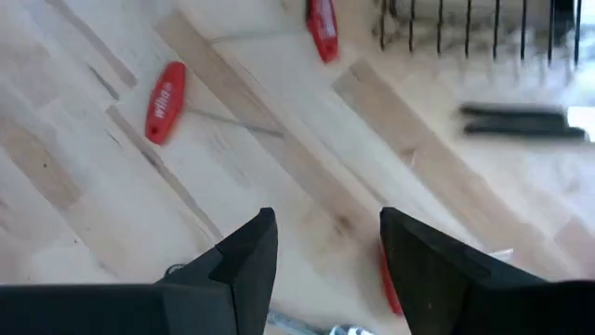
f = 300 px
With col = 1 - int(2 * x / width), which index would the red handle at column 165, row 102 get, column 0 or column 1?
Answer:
column 1
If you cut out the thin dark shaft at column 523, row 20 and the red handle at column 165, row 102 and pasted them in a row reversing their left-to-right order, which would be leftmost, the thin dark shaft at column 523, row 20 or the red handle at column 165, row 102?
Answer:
the thin dark shaft
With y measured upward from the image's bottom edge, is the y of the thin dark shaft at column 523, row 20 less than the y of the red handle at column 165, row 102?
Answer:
no
